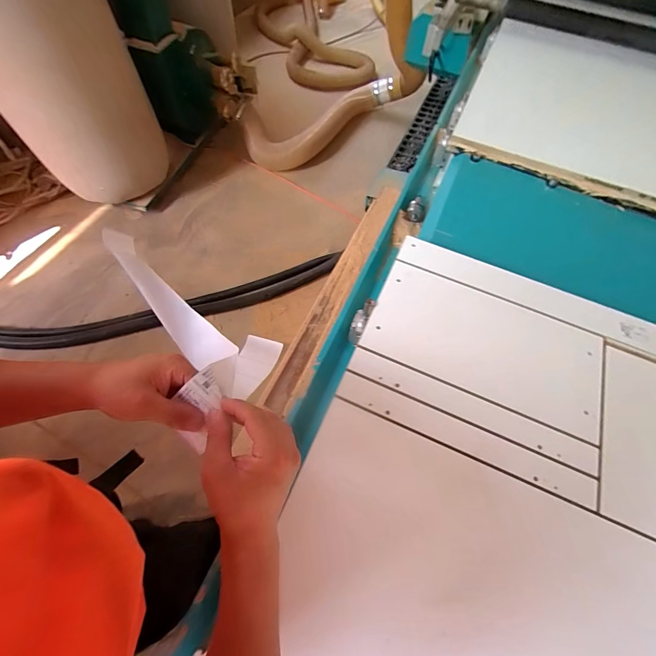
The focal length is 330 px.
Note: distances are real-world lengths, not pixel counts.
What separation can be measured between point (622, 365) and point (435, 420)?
0.397m

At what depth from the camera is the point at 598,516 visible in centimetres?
51.2

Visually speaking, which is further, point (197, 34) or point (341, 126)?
point (341, 126)

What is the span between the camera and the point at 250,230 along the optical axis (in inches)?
74.56

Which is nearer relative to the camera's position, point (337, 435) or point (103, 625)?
point (103, 625)

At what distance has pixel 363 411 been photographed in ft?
1.874

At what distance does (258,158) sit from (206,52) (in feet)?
1.787

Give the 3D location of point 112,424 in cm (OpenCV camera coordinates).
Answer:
(-89.0, 39.8, 137.4)

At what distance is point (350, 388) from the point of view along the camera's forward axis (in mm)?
593

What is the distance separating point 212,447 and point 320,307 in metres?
0.902

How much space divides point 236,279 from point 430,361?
1345 mm

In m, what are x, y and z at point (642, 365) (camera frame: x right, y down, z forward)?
(0.595, 0.070, 0.630)

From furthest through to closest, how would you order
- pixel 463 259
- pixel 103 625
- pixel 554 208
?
pixel 554 208
pixel 463 259
pixel 103 625

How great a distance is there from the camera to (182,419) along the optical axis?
0.318 m

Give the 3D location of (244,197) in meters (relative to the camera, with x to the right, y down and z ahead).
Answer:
(-0.499, -0.783, 1.987)

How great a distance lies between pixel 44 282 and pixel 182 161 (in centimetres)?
102.1

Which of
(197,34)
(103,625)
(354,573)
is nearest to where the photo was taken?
(103,625)

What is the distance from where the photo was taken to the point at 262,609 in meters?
0.277

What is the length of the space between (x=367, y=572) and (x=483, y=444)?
0.868 feet

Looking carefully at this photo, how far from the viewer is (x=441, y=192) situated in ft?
3.425

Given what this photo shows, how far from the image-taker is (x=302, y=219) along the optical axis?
6.324ft

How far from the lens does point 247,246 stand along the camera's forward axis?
1838 millimetres

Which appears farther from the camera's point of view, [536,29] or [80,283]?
[80,283]
